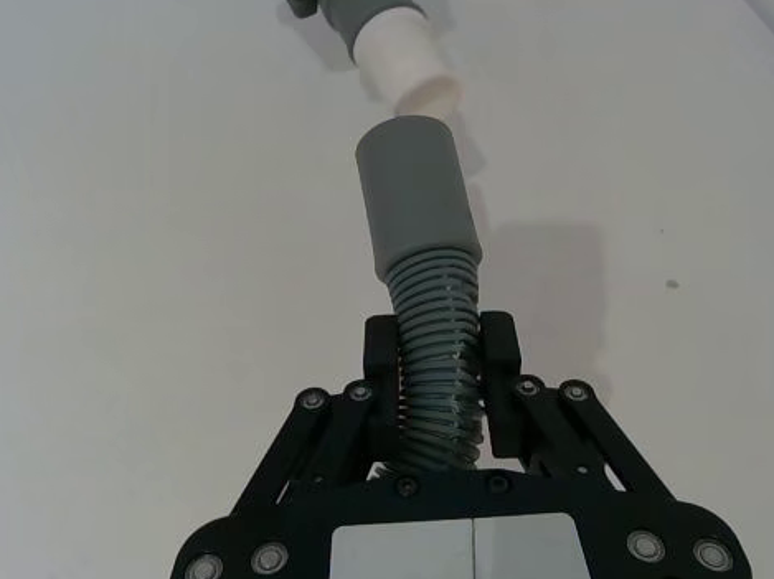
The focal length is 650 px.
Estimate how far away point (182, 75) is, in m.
0.333
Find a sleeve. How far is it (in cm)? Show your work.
Pixel: (413, 195)
Endpoints: (365, 207), (463, 183)
Size in pixels = √((463 - 365)² + (207 - 183)²) = 101 px
Actual size ≈ 2.7 cm
Depth = focal length × actual size / size in pixels = 650 × 2.7 / 101 = 17.4 cm
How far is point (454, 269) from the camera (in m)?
0.167
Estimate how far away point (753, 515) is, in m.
0.238
